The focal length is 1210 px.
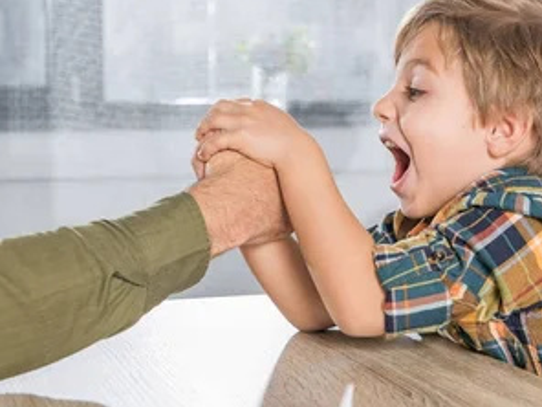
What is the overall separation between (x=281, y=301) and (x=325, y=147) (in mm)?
2088

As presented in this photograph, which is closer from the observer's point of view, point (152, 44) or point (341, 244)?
point (341, 244)

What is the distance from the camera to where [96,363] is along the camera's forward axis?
1224 millimetres

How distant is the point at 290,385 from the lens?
110 cm

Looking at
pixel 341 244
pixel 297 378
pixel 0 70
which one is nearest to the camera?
pixel 297 378

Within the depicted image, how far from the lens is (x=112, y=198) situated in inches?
130

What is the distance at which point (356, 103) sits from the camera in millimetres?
3544

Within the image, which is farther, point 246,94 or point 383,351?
point 246,94

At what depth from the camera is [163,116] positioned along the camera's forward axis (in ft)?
11.0

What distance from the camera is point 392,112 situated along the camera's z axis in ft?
5.12

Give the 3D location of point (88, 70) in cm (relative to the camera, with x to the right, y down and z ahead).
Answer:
(-50, -36, 326)

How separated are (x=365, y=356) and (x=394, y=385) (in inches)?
6.0

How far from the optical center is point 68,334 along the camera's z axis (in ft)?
3.52

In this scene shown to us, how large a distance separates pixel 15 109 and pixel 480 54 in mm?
1946

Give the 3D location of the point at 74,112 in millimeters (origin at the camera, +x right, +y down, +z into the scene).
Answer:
(-537, -247, 3263)

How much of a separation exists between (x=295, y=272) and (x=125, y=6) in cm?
199

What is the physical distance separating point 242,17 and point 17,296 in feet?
8.00

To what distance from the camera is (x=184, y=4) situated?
334 centimetres

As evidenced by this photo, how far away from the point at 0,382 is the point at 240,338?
1.03 ft

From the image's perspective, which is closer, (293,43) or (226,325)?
(226,325)

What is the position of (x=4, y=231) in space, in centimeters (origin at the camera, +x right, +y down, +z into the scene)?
(-72, 8, 323)

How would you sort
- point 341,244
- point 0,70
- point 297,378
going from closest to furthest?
point 297,378
point 341,244
point 0,70

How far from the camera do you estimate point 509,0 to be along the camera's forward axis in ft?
5.15
